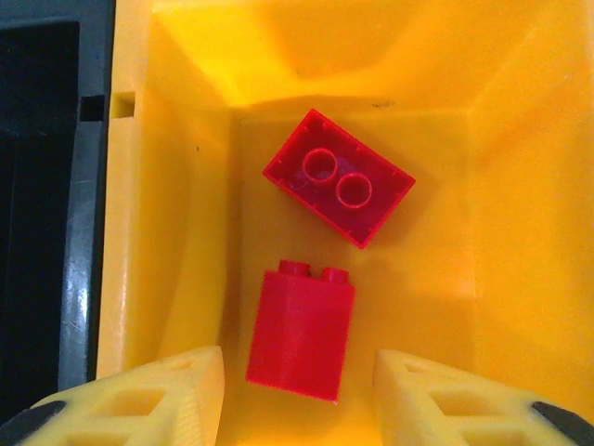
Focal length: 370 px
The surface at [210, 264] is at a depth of 13.0cm.
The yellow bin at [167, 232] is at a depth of 10.3cm.
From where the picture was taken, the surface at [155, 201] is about 9.7cm away.
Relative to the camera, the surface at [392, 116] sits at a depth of 15.4cm.
